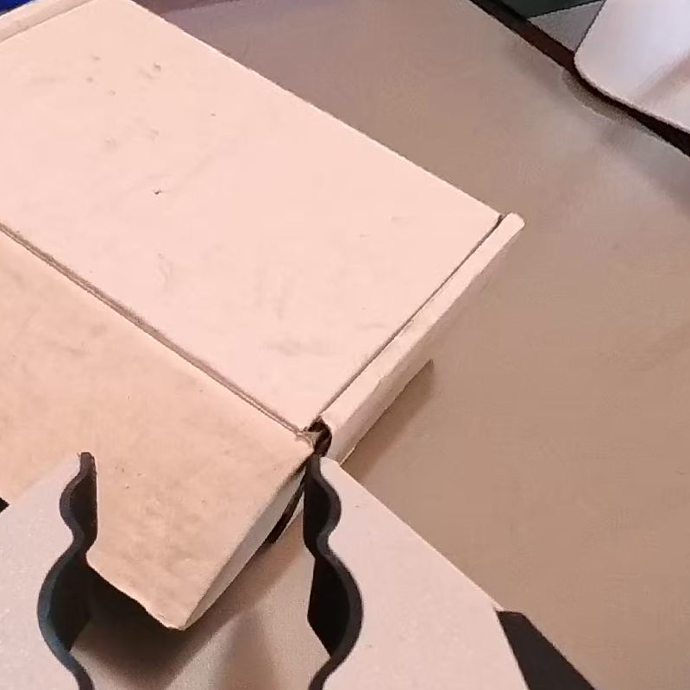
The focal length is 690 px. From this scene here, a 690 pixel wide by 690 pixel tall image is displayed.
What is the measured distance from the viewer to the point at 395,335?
0.581ft

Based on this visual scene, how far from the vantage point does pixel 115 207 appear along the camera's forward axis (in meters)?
0.179

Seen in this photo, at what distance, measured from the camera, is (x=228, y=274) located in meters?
0.175

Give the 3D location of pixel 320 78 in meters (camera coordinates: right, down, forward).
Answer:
(-0.016, -0.118, 0.372)

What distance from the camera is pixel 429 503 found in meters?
0.216

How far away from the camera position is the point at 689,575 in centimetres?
22.9

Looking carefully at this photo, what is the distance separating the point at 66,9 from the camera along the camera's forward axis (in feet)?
0.760

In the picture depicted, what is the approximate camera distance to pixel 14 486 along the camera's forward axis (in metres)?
0.143

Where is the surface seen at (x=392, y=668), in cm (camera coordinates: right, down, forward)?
(0.6, 3.8, 7.9)

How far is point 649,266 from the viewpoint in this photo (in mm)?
344

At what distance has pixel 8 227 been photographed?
0.165m

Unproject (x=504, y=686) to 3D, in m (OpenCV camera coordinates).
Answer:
(0.019, 0.040, 0.078)
